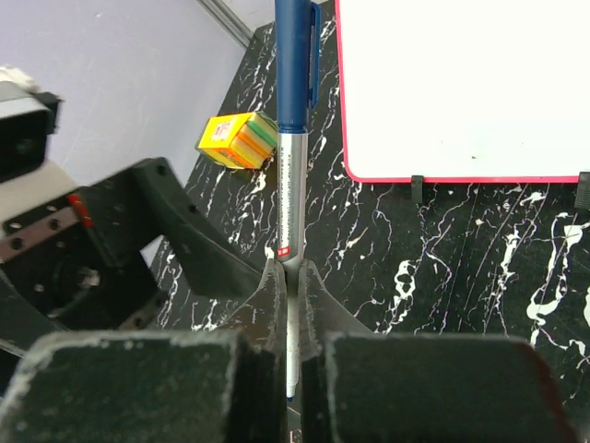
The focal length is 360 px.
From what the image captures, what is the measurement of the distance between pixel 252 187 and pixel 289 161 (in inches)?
20.10

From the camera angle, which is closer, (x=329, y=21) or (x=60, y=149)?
(x=60, y=149)

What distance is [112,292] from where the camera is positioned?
0.212 m

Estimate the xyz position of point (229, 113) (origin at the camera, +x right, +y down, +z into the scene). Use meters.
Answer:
(-0.151, -0.242, 0.784)

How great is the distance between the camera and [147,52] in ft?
2.377

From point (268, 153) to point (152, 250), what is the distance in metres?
0.336

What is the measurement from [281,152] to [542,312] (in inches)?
11.88

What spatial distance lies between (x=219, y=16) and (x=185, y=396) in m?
0.951

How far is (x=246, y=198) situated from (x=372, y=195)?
24.6 centimetres

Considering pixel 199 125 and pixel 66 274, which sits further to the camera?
pixel 199 125

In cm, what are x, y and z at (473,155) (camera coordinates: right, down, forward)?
(17.5, -7.0, 36.0)

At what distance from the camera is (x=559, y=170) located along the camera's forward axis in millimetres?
313

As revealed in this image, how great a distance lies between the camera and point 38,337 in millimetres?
156

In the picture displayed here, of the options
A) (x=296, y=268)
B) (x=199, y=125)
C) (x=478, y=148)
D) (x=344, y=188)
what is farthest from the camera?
(x=199, y=125)

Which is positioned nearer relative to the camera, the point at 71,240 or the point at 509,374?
the point at 509,374

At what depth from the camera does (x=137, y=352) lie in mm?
34

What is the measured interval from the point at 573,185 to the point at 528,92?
0.097 meters

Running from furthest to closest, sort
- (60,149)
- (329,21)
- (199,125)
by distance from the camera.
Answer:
(199,125) → (329,21) → (60,149)

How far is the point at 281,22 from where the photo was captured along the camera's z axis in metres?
0.114

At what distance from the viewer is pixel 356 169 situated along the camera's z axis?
1.504 feet

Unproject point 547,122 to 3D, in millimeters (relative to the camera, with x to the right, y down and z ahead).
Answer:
(218, -90, 313)

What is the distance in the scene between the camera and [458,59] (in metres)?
0.352

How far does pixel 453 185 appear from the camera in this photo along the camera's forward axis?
1.334ft
